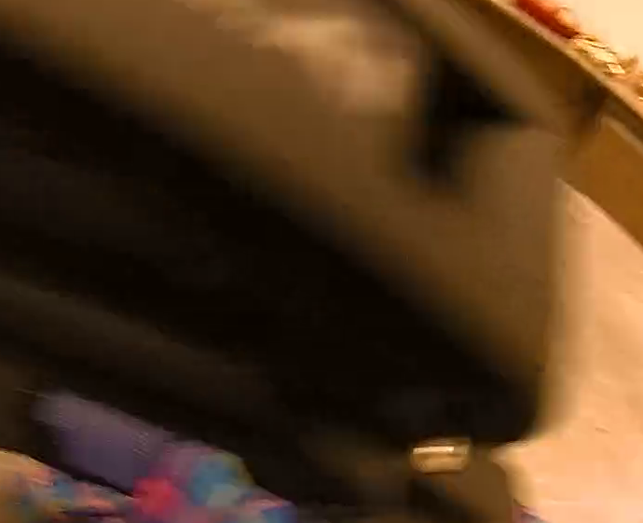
Measured from the camera, the farther of pixel (633,116) and pixel (590,380) is pixel (633,116).
The z-distance from the camera to pixel (604,442) is 0.26 meters.
The distance of pixel (590,380) from pixel (633,116) is about 1.00 meters.
The 3D distance between pixel (634,429) and pixel (604,442) comes to 0.04 meters.
Seen from the camera, pixel (634,429) lies at a depth of 0.28 meters.
